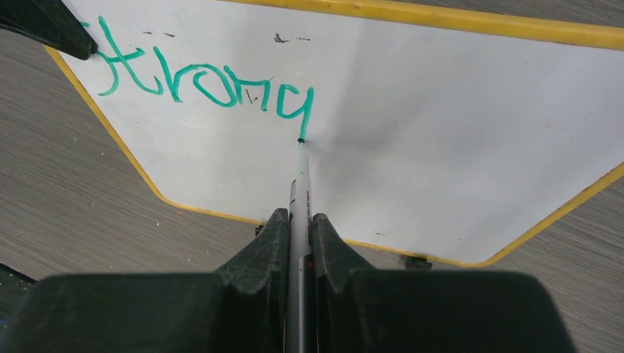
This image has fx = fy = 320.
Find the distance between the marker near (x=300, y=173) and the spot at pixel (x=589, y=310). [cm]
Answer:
32.3 cm
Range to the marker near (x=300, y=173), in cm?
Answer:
15.6 cm
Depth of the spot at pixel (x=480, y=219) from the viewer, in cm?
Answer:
21.2 cm
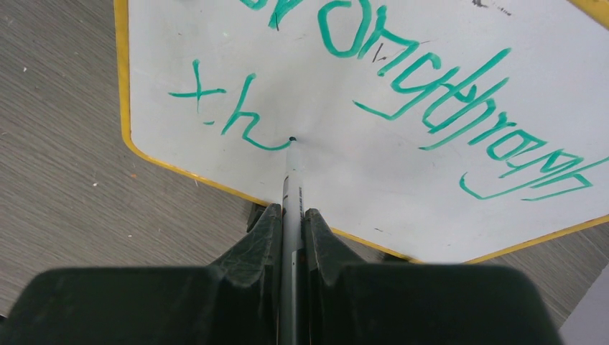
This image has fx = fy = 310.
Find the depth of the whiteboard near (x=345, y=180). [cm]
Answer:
19.7 cm
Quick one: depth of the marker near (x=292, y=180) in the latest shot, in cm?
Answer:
15.0 cm
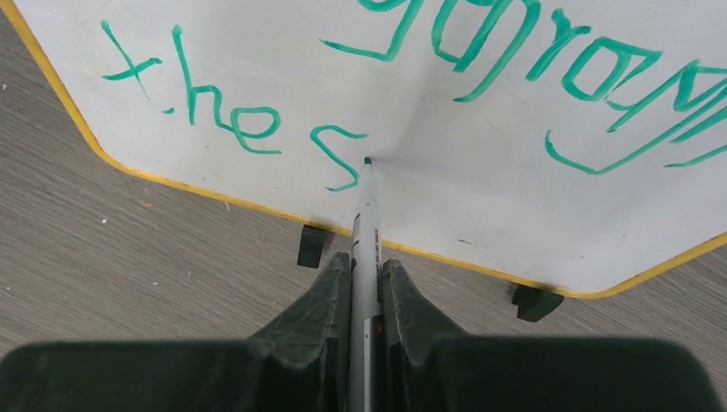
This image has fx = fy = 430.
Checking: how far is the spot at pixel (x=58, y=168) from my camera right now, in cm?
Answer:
27.0 cm
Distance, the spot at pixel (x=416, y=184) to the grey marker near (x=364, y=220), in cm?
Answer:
4.4 cm
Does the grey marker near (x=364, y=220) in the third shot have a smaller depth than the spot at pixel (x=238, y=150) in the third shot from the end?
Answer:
yes
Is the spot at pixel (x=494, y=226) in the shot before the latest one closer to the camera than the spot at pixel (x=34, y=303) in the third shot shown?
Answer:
yes
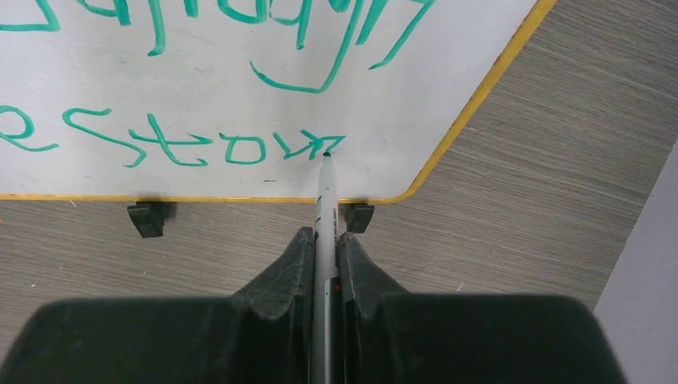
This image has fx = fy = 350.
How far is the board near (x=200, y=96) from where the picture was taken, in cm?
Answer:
14.2 cm
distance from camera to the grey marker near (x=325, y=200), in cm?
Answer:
15.3 cm
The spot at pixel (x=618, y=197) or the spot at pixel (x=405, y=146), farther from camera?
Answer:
the spot at pixel (x=618, y=197)
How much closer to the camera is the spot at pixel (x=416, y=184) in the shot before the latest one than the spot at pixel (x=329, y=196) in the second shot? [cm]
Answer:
3.2 cm
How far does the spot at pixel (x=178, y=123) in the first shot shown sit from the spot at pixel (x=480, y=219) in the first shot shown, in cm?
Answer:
20.6 cm
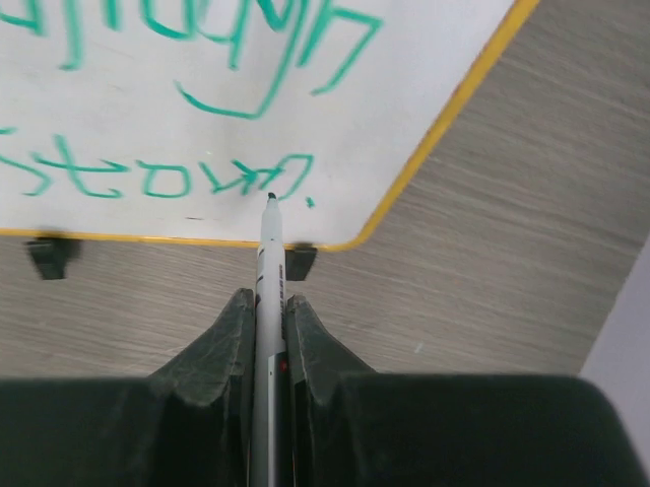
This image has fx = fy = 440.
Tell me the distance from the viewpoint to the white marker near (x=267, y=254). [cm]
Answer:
15.2 cm
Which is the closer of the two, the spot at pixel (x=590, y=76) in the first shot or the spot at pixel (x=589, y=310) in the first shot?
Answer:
the spot at pixel (x=590, y=76) in the first shot
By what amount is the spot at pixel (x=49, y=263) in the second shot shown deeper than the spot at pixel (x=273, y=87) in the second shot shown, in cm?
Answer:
9.9 cm
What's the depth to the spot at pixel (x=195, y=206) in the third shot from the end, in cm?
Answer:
27.3 cm
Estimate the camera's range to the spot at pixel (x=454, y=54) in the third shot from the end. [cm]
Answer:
12.6 cm
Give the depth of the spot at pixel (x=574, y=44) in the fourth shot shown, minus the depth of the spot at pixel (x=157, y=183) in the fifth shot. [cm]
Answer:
7.5 cm
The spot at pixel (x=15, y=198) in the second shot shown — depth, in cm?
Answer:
23.3 cm
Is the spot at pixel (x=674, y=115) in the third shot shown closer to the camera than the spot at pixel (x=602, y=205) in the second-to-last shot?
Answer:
yes
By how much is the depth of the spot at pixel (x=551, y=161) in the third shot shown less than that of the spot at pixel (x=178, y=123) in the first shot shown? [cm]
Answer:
4.3 cm
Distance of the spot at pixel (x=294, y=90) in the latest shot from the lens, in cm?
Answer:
14.8 cm
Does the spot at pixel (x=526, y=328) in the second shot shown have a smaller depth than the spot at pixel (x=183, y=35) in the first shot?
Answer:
yes
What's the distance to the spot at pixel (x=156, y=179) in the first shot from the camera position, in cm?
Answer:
26.8 cm
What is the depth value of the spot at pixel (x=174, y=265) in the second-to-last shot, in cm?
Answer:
26.0 cm
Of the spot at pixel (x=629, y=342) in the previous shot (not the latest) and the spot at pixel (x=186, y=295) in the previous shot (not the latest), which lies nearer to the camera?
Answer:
the spot at pixel (x=186, y=295) in the previous shot (not the latest)
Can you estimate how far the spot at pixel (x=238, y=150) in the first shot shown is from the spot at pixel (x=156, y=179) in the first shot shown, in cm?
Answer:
10.5 cm
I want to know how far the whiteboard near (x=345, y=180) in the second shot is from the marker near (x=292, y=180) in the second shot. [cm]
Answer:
5.8 cm
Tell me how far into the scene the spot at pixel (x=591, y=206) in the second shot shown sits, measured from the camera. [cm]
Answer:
17.3 cm
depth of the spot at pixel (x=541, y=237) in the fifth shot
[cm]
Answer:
32.9 cm
